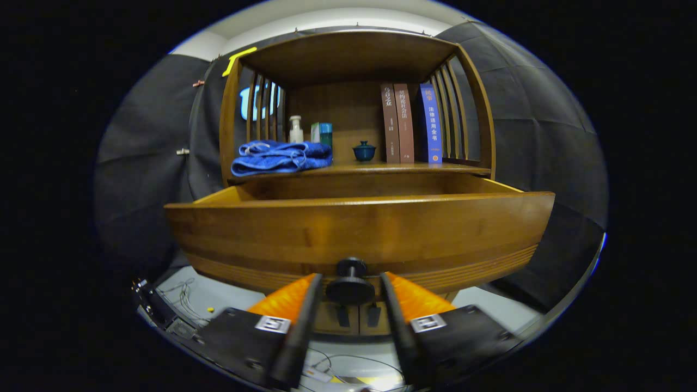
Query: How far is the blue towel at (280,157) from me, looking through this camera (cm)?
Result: about 28.8 centimetres
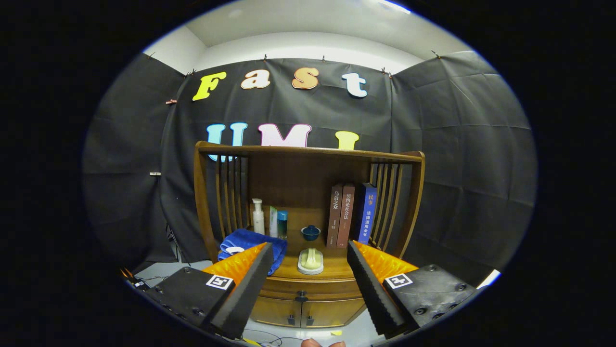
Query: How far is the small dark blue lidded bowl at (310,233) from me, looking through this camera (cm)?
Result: about 56.7 centimetres
